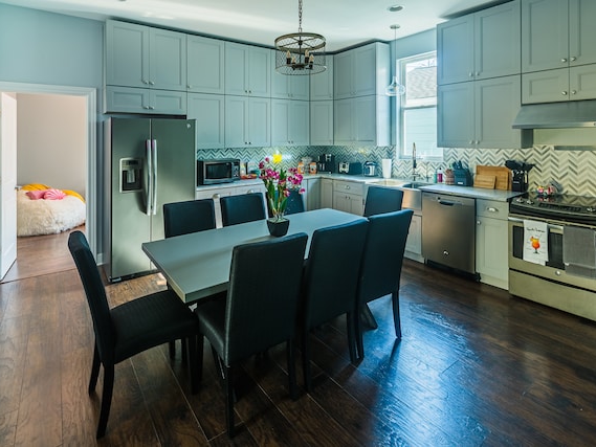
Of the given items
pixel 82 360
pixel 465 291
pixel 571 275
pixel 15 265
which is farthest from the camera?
pixel 15 265

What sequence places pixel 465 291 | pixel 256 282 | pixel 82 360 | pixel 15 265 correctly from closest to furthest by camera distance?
pixel 256 282, pixel 82 360, pixel 465 291, pixel 15 265

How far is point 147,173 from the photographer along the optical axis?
4.14 meters

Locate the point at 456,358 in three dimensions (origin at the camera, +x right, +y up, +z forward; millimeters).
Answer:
(1078, -921, 2655)

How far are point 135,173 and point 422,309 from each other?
3.20m

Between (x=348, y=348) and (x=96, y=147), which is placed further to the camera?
(x=96, y=147)

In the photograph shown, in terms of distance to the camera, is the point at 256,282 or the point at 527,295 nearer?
the point at 256,282

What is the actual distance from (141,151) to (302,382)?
9.77 ft

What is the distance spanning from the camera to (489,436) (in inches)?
76.2

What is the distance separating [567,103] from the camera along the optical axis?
3.46 meters

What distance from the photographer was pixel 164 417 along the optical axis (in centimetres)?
209

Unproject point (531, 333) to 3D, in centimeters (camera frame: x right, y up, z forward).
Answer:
(180, -85, 299)

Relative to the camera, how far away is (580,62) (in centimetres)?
333

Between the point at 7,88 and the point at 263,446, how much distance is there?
4241 millimetres

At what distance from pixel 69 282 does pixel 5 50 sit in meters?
2.44

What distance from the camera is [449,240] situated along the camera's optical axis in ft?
13.8

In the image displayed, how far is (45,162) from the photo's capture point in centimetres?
738

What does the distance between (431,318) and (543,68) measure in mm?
2516

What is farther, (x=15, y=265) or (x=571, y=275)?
(x=15, y=265)

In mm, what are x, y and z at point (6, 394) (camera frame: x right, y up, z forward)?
(-1697, -995, 2274)

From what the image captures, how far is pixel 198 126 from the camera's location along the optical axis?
4.95 metres

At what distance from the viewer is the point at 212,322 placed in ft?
6.94

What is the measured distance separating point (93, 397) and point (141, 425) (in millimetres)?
437
